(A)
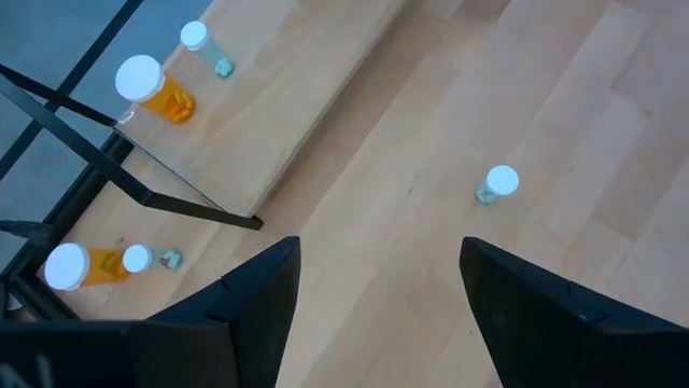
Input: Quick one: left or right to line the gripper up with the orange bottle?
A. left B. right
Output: A
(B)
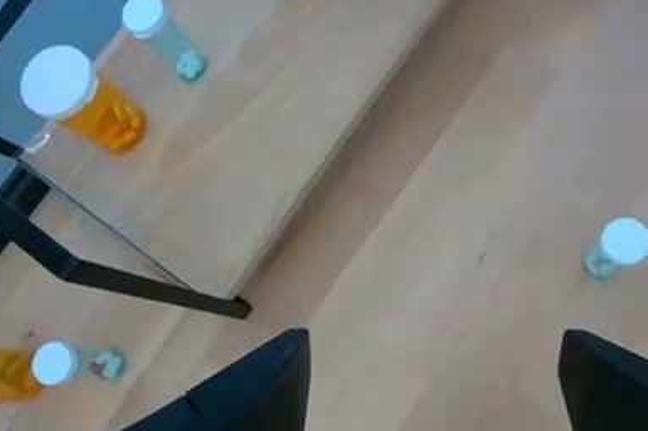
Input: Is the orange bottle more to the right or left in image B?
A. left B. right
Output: A
